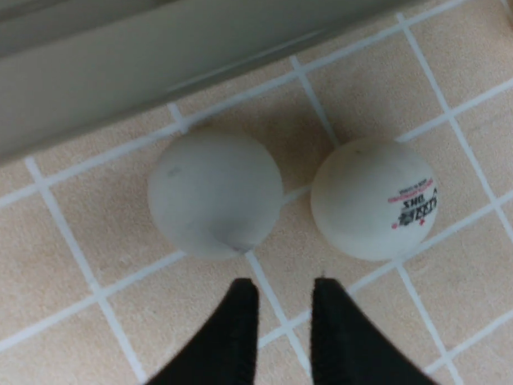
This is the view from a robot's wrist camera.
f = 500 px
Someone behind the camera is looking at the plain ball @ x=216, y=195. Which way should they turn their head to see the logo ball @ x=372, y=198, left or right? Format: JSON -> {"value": "right"}
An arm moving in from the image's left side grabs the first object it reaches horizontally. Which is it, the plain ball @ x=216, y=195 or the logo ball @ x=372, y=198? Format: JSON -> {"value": "the plain ball"}
